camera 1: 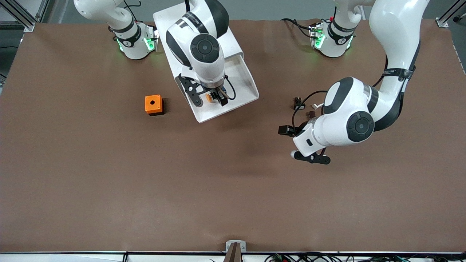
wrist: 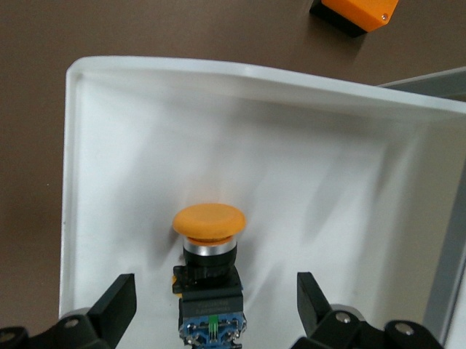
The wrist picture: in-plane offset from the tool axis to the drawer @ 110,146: Left by 56 mm; up by 77 mm
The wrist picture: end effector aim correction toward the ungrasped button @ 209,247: Left by 2 mm; up by 26 mm
